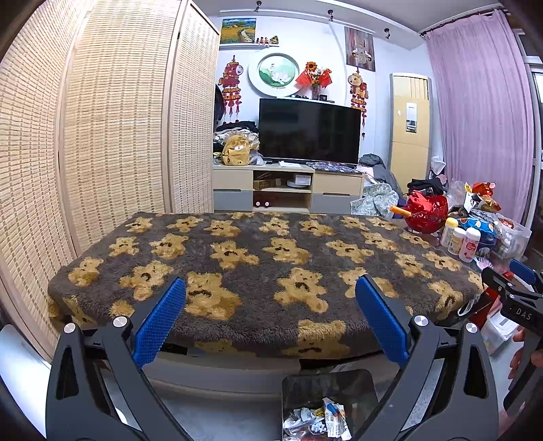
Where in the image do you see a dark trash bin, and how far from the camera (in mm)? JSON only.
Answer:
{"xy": [352, 383], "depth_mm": 309}

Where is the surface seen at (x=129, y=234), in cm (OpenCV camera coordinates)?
(-45.5, 5.1, 55.4)

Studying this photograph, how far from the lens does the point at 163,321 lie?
0.081 metres

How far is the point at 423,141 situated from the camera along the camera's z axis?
1639mm

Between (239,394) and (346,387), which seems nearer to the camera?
(346,387)

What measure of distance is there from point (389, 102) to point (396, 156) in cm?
75.2

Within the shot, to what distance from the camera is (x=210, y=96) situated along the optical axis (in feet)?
3.597

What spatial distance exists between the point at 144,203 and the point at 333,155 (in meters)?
1.868

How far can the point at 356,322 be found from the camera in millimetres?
297

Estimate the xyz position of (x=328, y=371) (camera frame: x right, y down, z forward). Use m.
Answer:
(0.130, 0.353, 0.371)

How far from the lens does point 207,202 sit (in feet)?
4.244

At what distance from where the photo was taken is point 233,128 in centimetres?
191.5

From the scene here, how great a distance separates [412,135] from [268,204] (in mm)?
1694

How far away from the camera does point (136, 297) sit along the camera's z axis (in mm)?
309

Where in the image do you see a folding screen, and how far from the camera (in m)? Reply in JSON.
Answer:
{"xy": [102, 136], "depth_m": 0.527}

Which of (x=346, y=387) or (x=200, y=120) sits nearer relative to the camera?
(x=346, y=387)

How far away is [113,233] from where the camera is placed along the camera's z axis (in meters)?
0.541

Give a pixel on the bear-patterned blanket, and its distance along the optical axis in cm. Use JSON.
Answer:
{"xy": [257, 268], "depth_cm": 44.5}

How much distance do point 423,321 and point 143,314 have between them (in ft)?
0.391

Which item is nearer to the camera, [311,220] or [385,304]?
[385,304]
